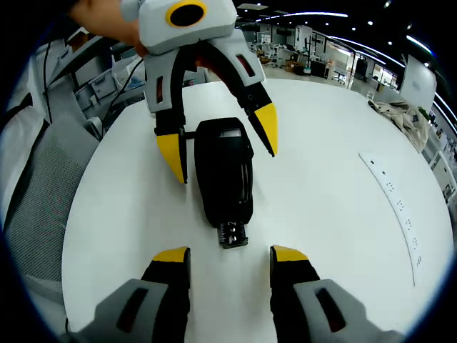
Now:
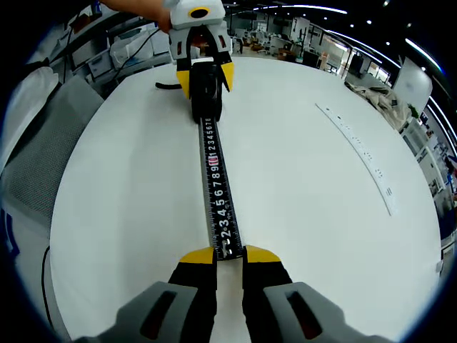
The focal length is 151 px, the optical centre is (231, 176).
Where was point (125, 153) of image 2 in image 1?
[124, 260]
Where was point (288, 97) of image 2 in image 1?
[330, 150]
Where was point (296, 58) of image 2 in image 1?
[304, 69]
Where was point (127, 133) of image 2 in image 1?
[121, 224]
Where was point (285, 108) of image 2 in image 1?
[331, 176]
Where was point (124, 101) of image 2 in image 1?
[117, 152]
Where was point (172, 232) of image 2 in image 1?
out of view
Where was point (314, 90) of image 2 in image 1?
[350, 126]
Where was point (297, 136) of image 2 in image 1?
[347, 229]
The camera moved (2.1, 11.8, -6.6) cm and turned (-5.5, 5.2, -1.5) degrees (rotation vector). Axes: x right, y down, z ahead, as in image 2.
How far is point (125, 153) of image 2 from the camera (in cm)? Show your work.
In image 1: (124, 260)
Lens distortion: too large to triangulate
Estimated depth ≈ 18.5 cm
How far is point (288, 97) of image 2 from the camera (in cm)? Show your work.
In image 1: (330, 150)
Lens distortion: too large to triangulate
Estimated depth ≈ 29.4 cm
